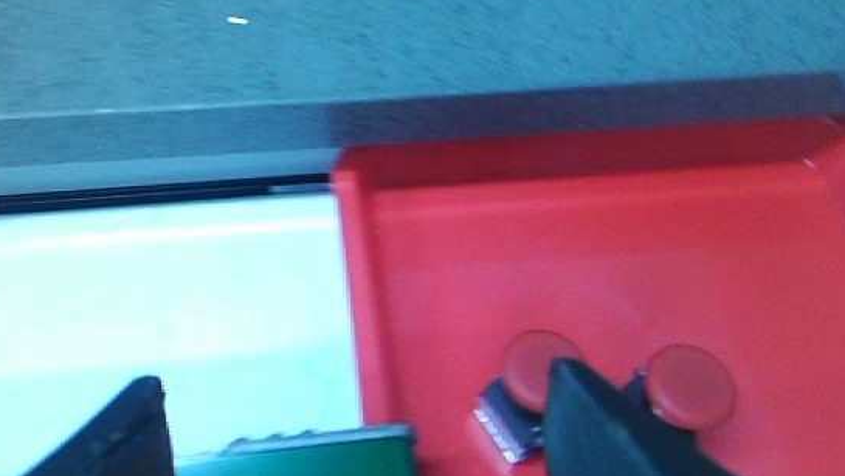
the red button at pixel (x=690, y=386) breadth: 4 cm
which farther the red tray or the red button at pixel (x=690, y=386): The red tray
